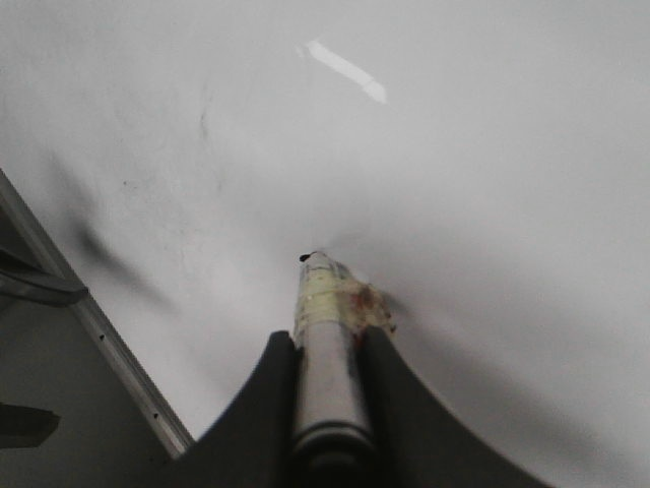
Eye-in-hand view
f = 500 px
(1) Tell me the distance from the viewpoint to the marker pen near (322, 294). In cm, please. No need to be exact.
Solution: 13 cm
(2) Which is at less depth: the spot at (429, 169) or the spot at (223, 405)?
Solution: The spot at (429, 169)
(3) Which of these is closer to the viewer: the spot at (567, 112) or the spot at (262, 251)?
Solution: The spot at (567, 112)
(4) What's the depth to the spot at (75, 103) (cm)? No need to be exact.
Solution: 30 cm
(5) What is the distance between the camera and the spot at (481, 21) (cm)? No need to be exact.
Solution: 17 cm
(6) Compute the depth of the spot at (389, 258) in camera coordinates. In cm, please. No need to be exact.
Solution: 19 cm
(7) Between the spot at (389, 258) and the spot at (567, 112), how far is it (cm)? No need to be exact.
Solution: 8 cm
